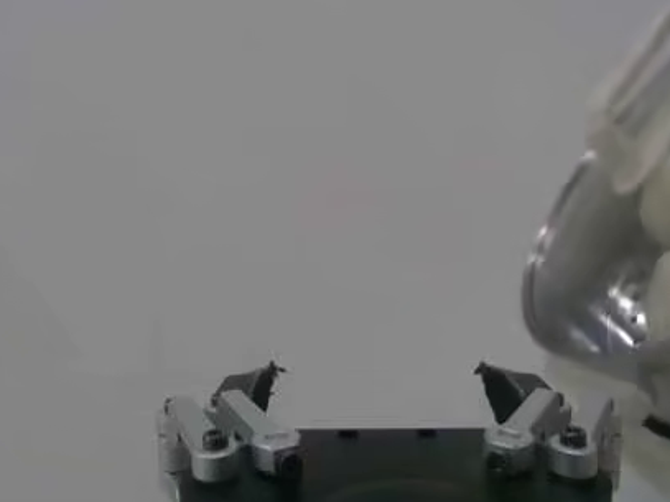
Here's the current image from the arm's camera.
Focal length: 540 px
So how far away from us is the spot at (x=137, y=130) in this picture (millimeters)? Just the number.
548
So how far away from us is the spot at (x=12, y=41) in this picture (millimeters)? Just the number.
528
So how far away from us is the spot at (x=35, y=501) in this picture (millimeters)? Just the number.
539
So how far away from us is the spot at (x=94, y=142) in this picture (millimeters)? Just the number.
542
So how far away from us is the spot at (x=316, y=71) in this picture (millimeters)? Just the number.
572
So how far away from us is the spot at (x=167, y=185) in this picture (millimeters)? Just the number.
552
